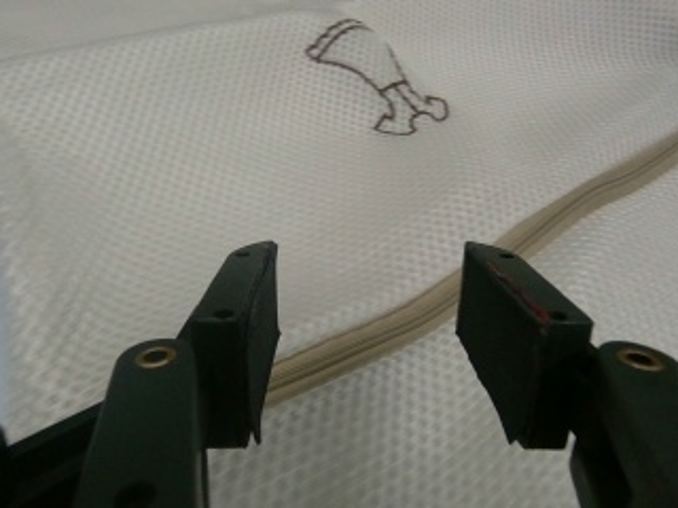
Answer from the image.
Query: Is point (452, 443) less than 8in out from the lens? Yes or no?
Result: yes
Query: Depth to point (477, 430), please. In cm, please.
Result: I'd estimate 13.2cm.
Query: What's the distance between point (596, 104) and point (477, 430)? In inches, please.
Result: roughly 8.1in
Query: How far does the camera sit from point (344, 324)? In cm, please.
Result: Point (344, 324) sits about 15.5cm away.
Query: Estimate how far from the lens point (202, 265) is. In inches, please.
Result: It's roughly 6.7in from the lens.
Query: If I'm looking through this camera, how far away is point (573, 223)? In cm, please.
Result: 20.4cm, roughly.
